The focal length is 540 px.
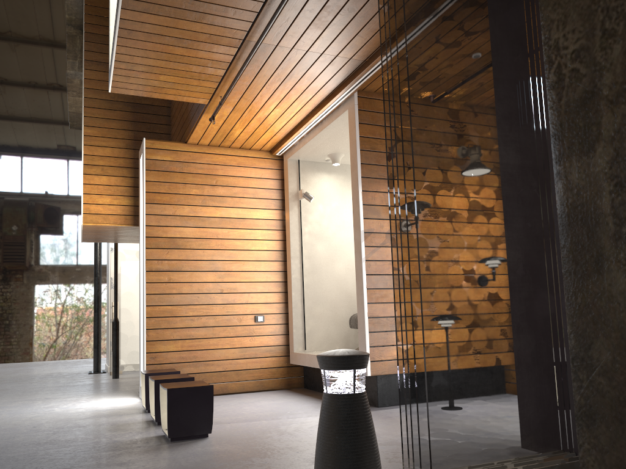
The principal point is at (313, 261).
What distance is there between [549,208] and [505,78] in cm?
69

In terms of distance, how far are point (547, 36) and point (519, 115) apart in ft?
7.26

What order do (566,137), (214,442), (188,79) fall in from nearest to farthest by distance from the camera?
(566,137), (214,442), (188,79)

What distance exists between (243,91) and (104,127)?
3.13 metres

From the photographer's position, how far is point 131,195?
7451 millimetres

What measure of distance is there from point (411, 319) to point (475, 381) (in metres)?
0.40

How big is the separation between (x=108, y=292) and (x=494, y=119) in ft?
31.6

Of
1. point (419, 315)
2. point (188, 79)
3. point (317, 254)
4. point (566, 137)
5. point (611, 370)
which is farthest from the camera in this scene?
point (317, 254)

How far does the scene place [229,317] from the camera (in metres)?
6.59

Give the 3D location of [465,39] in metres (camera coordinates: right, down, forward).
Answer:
(0.75, -1.09, 2.66)

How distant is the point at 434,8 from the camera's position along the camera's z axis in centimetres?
261

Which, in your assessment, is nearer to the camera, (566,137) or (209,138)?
(566,137)

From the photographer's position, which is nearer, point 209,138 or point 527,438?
point 527,438

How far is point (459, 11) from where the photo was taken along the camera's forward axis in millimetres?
2665

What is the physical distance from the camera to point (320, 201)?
278 inches

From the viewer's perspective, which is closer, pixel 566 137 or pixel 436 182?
pixel 566 137

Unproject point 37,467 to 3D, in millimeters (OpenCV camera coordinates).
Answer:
(-1716, 1284, 3373)

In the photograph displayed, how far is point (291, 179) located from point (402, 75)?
4406mm

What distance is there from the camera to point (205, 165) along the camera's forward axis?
669cm

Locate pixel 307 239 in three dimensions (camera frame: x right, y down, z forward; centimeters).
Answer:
(-7, -28, 692)

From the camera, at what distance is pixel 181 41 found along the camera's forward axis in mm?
4255

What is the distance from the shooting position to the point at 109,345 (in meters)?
10.4

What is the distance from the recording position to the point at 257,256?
268 inches
